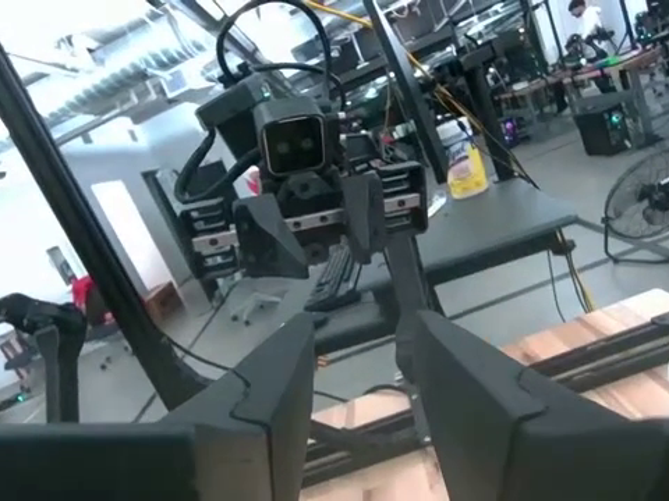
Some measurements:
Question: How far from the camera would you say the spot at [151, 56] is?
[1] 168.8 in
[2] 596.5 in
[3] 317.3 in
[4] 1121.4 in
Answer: [1] 168.8 in

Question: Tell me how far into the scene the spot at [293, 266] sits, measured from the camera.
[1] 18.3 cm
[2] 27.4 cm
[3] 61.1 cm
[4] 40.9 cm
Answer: [2] 27.4 cm

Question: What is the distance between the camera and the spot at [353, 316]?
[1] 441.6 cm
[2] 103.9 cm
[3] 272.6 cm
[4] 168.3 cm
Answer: [2] 103.9 cm

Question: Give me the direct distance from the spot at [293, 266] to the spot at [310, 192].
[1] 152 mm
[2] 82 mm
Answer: [2] 82 mm

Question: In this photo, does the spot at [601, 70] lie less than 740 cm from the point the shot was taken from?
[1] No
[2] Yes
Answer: [2] Yes

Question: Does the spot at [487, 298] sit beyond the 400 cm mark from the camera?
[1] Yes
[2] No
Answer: [2] No

